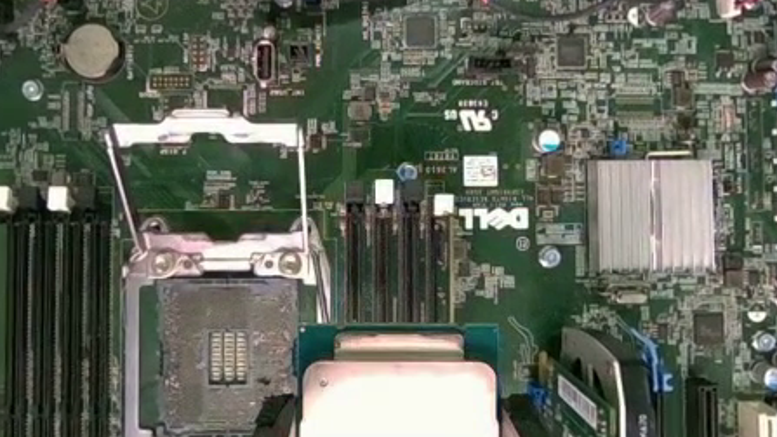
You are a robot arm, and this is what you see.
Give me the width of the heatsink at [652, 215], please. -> 46 mm.
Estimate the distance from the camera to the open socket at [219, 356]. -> 255 mm.
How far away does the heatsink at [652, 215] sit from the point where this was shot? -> 256 mm.
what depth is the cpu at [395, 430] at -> 147 mm.
